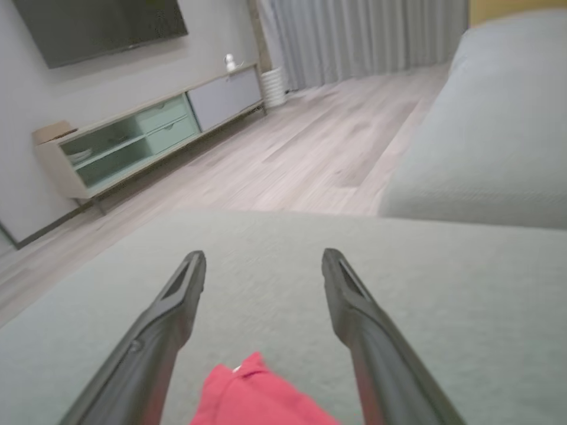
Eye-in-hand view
Question: What's the camera depth reading for the garment at (259, 401)?
Answer: 155 mm

Question: What's the camera's distance to pixel (476, 375)?
Answer: 171 mm

Question: Depth estimate for pixel (521, 133), please.
Answer: 479 mm

Question: Between the garment at (259, 401) and pixel (514, 393), how far is it?
Answer: 141 mm

Question: i need the depth for pixel (68, 292)
Answer: 396 mm

Question: Say whether pixel (496, 56) sits closer to the lens than pixel (551, 245) does.
Answer: No

Question: Pixel (514, 393) — depth?
Answer: 158 mm

Question: Report the depth value at pixel (108, 336).
Answer: 282 mm

